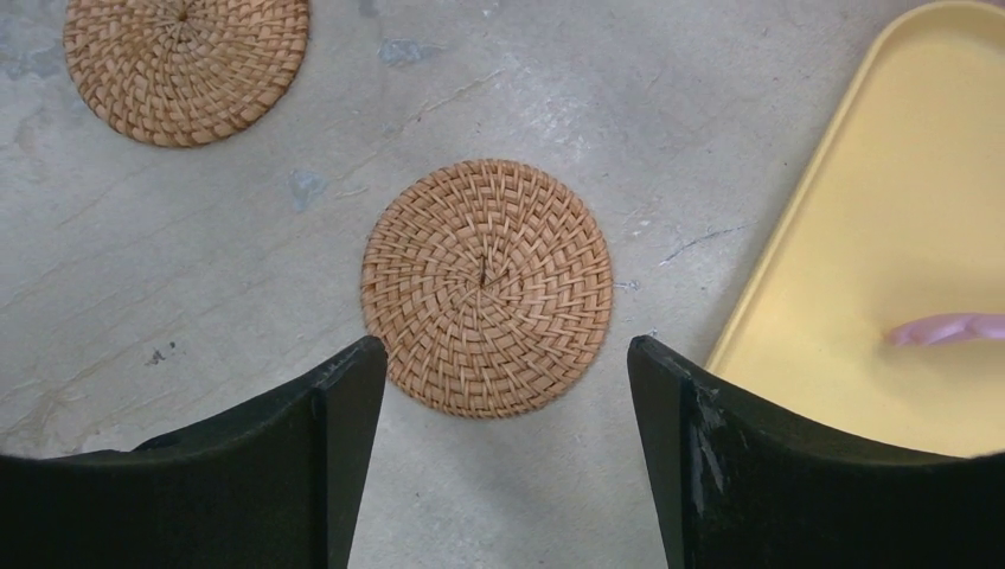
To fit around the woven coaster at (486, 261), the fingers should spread 9.7 cm.
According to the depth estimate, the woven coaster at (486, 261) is 20.0 cm from the camera.
